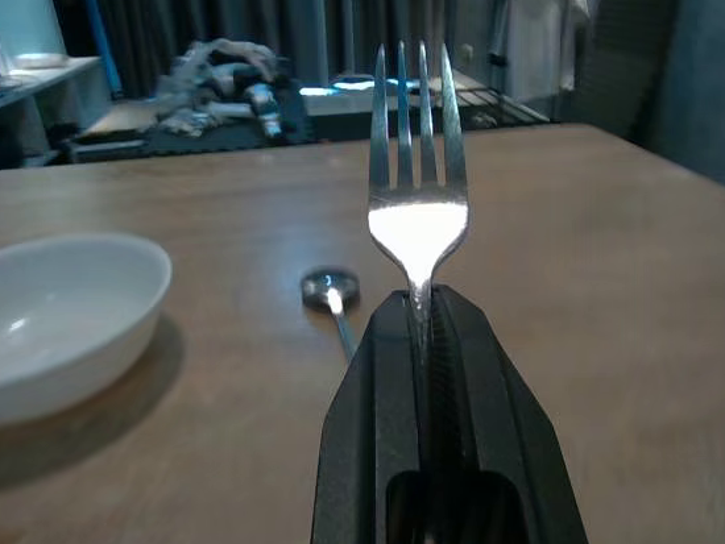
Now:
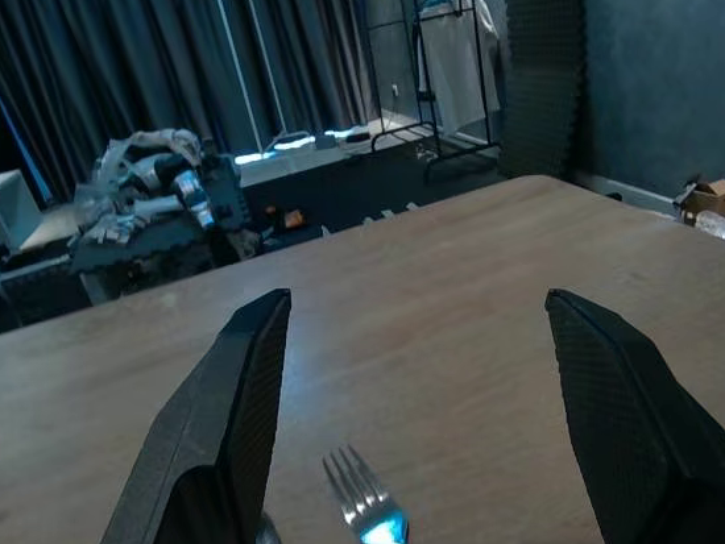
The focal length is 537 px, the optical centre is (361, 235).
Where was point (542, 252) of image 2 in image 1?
[576, 175]
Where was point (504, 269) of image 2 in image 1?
[541, 181]
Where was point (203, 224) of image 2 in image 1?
[271, 133]
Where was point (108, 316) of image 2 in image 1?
[211, 163]
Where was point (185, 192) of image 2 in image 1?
[258, 102]
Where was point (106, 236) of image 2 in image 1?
[181, 127]
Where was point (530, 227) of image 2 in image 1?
[571, 159]
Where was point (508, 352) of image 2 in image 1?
[531, 226]
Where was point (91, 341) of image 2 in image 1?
[199, 176]
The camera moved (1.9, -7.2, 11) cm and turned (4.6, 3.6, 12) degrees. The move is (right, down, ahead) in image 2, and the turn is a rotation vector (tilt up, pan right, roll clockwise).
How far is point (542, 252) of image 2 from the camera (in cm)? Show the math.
Same point in image 1: (576, 175)
Lens distortion: small
Corrected for the turn = (576, 175) rotated by (-4.6, -3.6, -12) degrees = (524, 180)
Disparity in y = 180 - 252 = -72 px
Pixels from centre = 180 - 235 = -55 px
Depth = (focal length * move down - pixels from centre * move ahead) / disparity = (537 * (-7.2) - (-55) * 11) / (-72) = (-3866.4 - (-605)) / (-72) = -3261.4 / (-72) = 45.3 cm
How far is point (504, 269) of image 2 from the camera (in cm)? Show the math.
Same point in image 1: (541, 181)
Lens distortion: small
Corrected for the turn = (541, 181) rotated by (-4.6, -3.6, -12) degrees = (493, 193)
Disparity in y = 193 - 269 = -76 px
Pixels from centre = 193 - 235 = -42 px
Depth = (focal length * move down - pixels from centre * move ahead) / disparity = (537 * (-7.2) - (-42) * 11) / (-76) = (-3866.4 - (-462)) / (-76) = -3404.4 / (-76) = 44.8 cm
